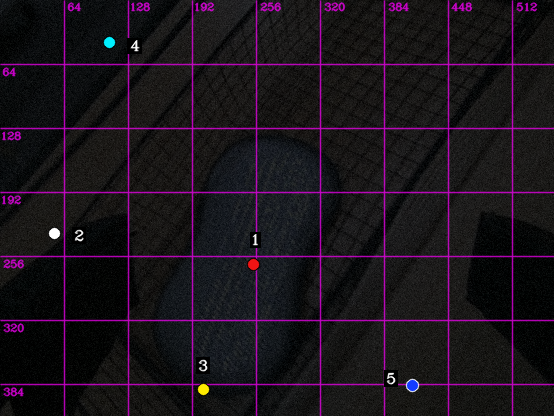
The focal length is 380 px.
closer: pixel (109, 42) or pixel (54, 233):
pixel (54, 233)
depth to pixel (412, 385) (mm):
216
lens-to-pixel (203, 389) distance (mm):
230
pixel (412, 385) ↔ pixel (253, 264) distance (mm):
116
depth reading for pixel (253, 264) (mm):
242
